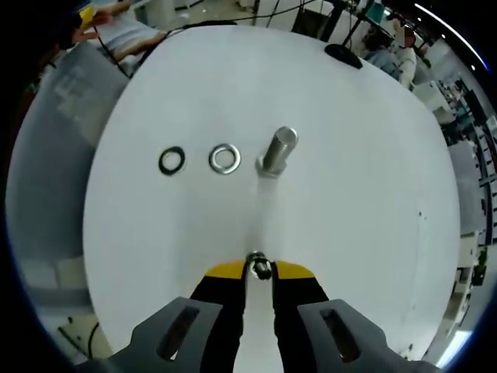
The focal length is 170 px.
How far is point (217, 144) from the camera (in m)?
0.180
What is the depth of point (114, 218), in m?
0.145
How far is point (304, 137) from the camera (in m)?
0.195
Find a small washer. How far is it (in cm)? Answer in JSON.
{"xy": [221, 170], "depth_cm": 17.2}
